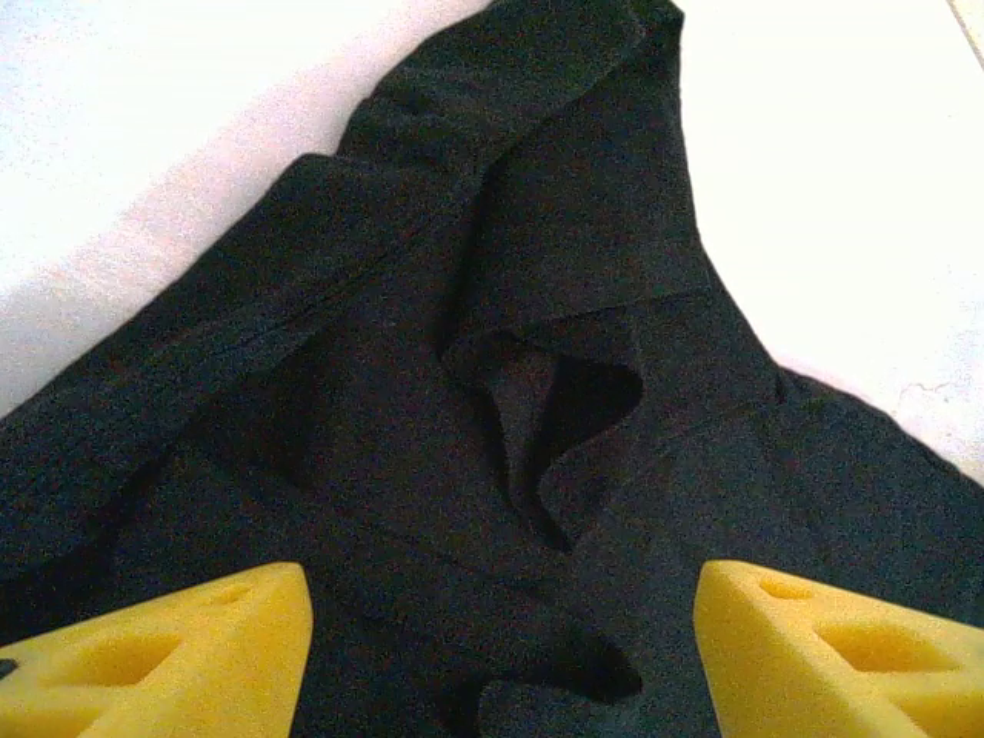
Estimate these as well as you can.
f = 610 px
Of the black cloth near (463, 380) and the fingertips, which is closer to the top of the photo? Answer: The black cloth near (463, 380).
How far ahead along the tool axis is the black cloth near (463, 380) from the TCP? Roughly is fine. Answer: Approximately 3 in.
